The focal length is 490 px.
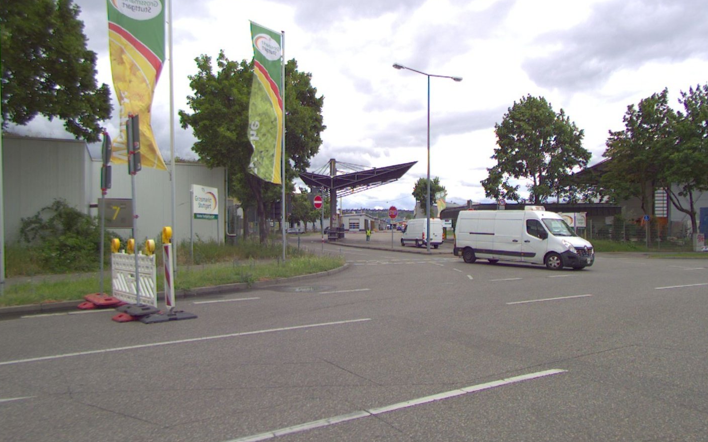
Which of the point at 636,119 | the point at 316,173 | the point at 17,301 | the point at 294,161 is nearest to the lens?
the point at 17,301

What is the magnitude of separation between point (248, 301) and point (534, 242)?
14.4 meters

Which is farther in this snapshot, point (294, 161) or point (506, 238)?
point (294, 161)

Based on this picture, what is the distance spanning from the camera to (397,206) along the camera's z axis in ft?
120

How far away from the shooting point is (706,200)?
47.5m

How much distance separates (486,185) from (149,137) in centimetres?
3984

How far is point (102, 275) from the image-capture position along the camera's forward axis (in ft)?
39.9

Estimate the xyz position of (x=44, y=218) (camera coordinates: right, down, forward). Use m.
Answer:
(-10.61, -0.07, 16.49)

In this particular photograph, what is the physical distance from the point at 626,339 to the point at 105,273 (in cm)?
1130

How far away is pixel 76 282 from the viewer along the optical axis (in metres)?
11.1

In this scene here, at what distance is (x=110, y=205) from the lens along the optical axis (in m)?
19.2

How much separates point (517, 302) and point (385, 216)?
87.2 feet

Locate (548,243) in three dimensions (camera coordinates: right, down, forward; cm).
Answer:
(779, 86, 2010)

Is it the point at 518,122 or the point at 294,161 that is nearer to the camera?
the point at 294,161

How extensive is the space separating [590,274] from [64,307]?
1448 centimetres

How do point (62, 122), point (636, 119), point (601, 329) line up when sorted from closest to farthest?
point (601, 329), point (62, 122), point (636, 119)

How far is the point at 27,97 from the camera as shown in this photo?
16624 millimetres

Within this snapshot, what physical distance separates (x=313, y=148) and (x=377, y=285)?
15.9m

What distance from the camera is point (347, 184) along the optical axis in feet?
196

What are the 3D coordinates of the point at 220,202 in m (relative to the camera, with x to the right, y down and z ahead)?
(-6.72, -0.88, 24.47)

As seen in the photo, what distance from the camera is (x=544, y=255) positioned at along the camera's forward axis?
20.2m

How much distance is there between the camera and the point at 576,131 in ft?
147

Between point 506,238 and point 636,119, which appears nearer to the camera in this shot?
point 506,238
